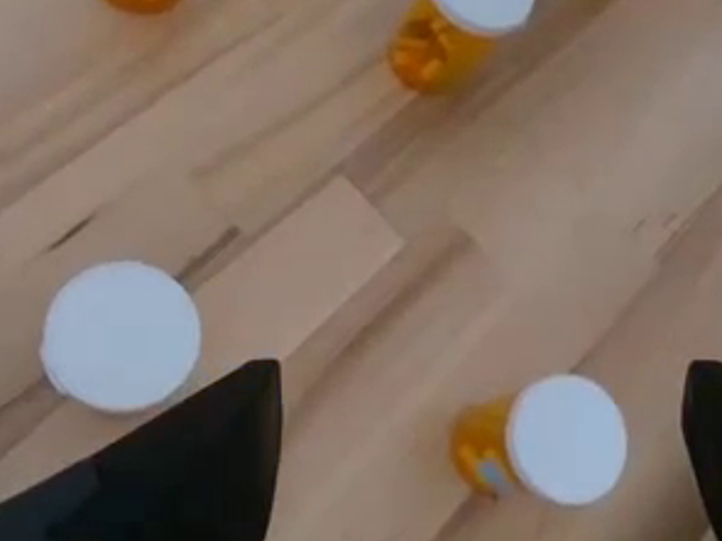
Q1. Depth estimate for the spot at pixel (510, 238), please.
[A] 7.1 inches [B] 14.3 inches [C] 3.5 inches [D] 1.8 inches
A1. B

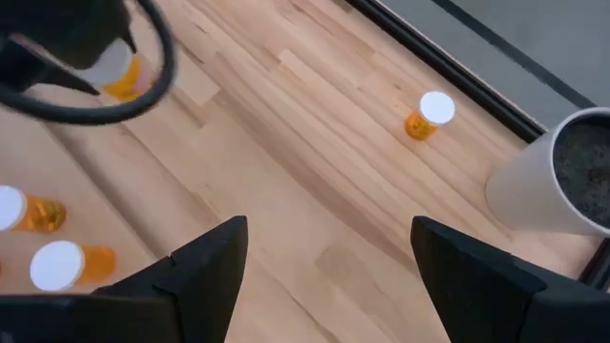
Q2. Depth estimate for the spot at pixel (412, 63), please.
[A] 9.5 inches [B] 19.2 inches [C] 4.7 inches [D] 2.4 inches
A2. B

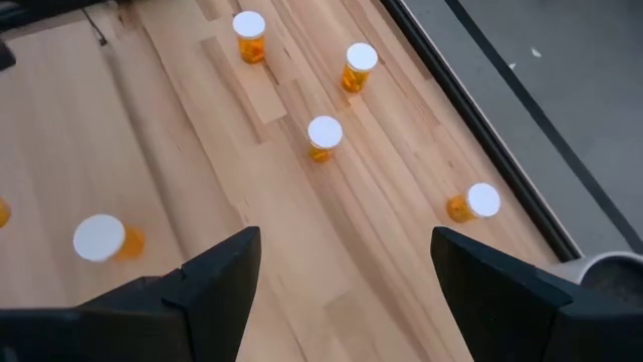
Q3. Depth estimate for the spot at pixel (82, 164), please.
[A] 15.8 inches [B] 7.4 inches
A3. A

